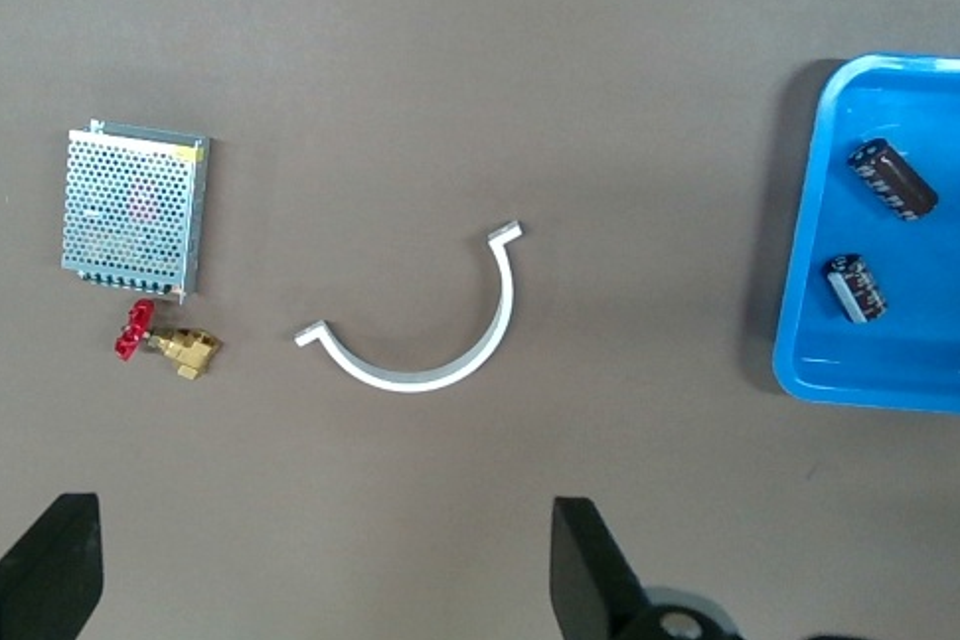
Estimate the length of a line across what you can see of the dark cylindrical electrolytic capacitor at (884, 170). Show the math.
Real size ≈ 6.7 cm
Opposite edges: (861, 146), (925, 214)
Apparent size = √((925 - 861)² + (214 - 146)²) = 93 px
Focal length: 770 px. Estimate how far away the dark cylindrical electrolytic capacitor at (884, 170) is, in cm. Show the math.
Depth = focal length · real size / apparent size = 770 · 6.7 / 93 = 55.5 cm
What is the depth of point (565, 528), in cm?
14.0
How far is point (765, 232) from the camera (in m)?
0.596
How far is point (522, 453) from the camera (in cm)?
64.6
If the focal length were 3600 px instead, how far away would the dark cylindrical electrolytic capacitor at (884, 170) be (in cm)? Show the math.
Depth = focal length · real size / apparent size = 3600 · 6.7 / 93 = 259.4 cm
